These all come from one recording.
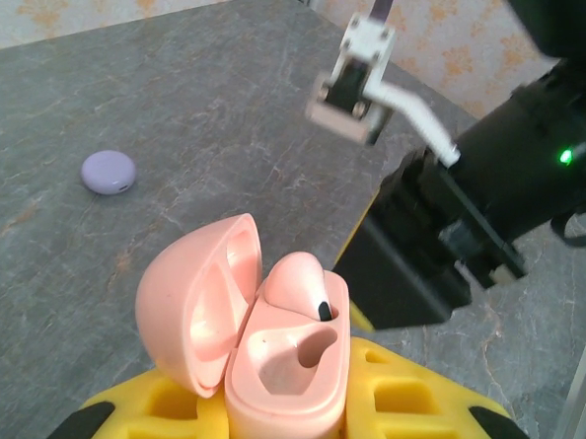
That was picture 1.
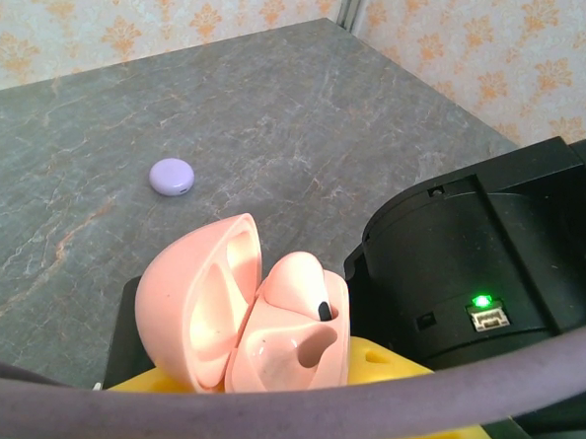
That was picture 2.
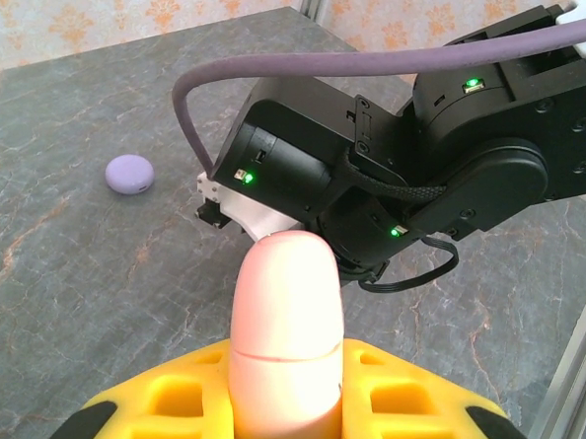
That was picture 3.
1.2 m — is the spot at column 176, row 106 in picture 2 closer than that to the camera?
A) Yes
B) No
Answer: A
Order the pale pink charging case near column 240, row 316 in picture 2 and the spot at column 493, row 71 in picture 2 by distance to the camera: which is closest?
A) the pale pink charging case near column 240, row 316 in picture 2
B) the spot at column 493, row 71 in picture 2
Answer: A
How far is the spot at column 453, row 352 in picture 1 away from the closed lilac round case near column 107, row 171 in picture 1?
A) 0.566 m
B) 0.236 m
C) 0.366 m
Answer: C
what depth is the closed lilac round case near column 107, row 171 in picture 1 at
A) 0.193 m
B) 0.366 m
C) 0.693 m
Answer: B
